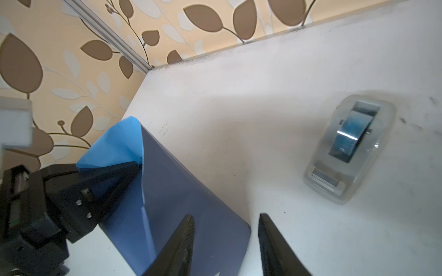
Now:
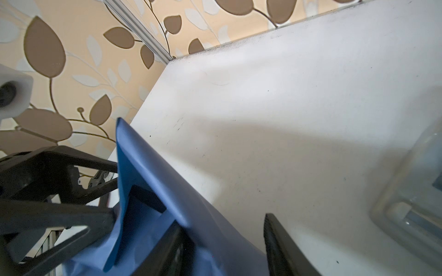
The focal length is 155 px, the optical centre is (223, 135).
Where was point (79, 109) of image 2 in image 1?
[59, 122]
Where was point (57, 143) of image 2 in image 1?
[38, 158]
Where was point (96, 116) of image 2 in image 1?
[77, 128]
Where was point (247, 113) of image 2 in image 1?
[222, 116]
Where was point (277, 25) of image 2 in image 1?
[243, 41]
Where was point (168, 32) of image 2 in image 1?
[146, 44]
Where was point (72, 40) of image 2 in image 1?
[48, 54]
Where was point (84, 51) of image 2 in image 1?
[61, 65]
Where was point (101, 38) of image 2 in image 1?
[78, 51]
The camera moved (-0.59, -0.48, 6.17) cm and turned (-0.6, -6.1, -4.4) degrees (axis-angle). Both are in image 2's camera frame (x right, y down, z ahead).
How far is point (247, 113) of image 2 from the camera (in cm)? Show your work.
In image 1: (222, 116)
Lens distortion: small
Without the rotation = (222, 116) rotated by (0.6, 6.1, 4.4) degrees = (240, 115)
Parallax in x = 240 − 247 = -7 px, too small to triangulate
Depth ≈ 29.0 cm
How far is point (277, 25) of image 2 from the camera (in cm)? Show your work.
In image 1: (243, 41)
Lens distortion: small, but non-square pixels can throw off triangulation
Depth ≈ 37.3 cm
